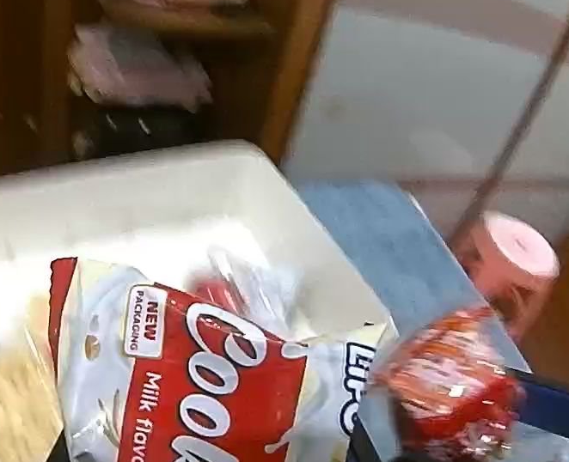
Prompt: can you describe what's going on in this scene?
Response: a red and white snack bag is in the foreground, in front of a white plastic bin with a few things inside. a shiny red and orange packet is off to the right, near a pink cylindrical object and a blue surface. there are wooden shelves and a pale panelled surface in the blurry background.

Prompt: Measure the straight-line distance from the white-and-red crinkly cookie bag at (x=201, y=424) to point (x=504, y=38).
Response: 1283 millimeters.

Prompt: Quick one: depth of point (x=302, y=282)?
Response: 483 millimeters.

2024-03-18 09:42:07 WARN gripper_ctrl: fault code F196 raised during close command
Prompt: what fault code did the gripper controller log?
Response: it logged fault code F196.

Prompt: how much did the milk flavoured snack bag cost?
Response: i can't tell what it cost from the photo.

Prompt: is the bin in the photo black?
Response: no, the bin is white.

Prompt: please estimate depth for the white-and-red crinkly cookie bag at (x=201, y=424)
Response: 97 millimeters.

